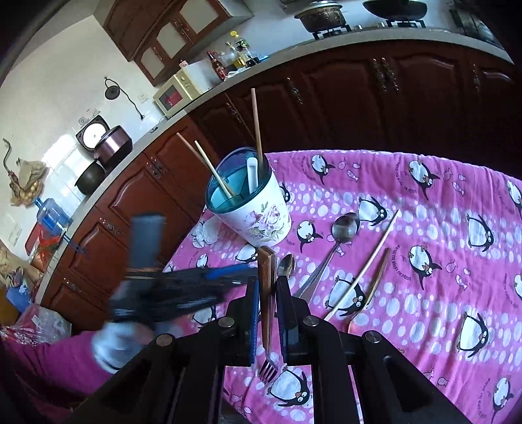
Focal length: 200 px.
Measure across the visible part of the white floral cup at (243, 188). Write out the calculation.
Actual span ≈ 17.1 cm
Edges: (218, 165), (289, 230)
Span in the image = √((289 - 218)² + (230 - 165)²) = 96 px
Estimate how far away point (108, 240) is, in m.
0.88
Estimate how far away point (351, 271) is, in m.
0.25
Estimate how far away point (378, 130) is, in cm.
70.7
